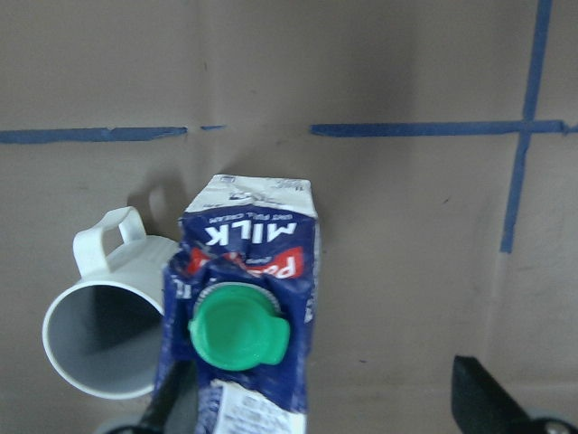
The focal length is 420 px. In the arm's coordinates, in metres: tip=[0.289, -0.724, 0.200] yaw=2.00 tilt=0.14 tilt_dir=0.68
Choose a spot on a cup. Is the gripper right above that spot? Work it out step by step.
Cup: pixel (101, 325)
Where the gripper would land: (317, 341)
Offset right in the picture ≈ -0.146 m
Offset up in the picture ≈ -0.051 m, ignoring height (the point only appears above the landing spot because of the viewpoint)
Picture right, in the arm's axes = (cos(yaw), sin(yaw)) = (cos(2.00), sin(2.00)) = (-0.416, 0.909)
Picture up, in the arm's axes = (-sin(yaw), cos(yaw)) = (-0.909, -0.416)
Move = offset right × picture right + offset up × picture up = -0.146 × (-0.416, 0.909) + (-0.051) × (-0.909, -0.416) = (0.107, -0.111) m
New position = tip + move = (0.289, -0.724) + (0.107, -0.111) = (0.396, -0.835) m
Length of the move = √(0.107² + (-0.111)²) = 0.154 m
Lined up (within 0.02 m)? 0.154 ≥ 0.02, so no
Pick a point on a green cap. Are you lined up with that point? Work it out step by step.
Green cap: pixel (239, 334)
Where the gripper would land: (317, 341)
Offset right in the picture ≈ -0.032 m
Offset up in the picture ≈ 0.009 m
Picture right, in the arm's axes = (cos(yaw), sin(yaw)) = (cos(2.00), sin(2.00)) = (-0.416, 0.909)
Picture up, in the arm's axes = (-sin(yaw), cos(yaw)) = (-0.909, -0.416)
Move = offset right × picture right + offset up × picture up = -0.032 × (-0.416, 0.909) + 0.009 × (-0.909, -0.416) = (0.005, -0.033) m
New position = tip + move = (0.289, -0.724) + (0.005, -0.033) = (0.294, -0.757) m
Length of the move = √(0.005² + (-0.033)²) = 0.033 m
Lined up (within 0.02 m)? 0.033 ≥ 0.02, so no
